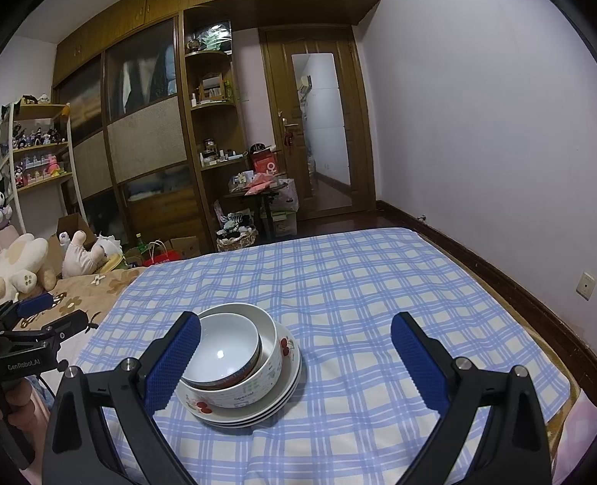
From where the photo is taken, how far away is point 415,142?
1.488 meters

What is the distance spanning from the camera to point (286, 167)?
2.089m

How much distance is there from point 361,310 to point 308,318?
0.091 meters

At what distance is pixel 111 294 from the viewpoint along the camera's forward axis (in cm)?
54.7

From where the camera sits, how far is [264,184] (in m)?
1.390

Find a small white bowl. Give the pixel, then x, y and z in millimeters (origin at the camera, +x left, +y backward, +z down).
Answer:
[224, 347], at (91, -260, 129)

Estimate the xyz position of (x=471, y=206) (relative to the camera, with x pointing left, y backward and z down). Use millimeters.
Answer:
(-987, -1073, -208)

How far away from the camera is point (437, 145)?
125.4 centimetres

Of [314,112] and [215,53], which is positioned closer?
[215,53]

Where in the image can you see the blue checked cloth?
[355,299]

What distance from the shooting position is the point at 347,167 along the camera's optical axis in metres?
2.225

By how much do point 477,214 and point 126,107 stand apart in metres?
2.409

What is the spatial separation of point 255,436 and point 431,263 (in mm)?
484

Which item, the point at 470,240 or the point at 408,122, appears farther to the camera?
the point at 408,122

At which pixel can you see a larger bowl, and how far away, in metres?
(264,370), 0.225 metres

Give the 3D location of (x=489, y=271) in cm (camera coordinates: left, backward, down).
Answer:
(-103.8, -96.8, 15.4)

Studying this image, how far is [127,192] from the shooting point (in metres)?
1.473

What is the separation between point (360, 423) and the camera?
0.203 meters

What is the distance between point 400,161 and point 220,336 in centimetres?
195.3

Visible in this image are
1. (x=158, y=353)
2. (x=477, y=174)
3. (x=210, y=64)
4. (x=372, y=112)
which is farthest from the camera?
(x=372, y=112)
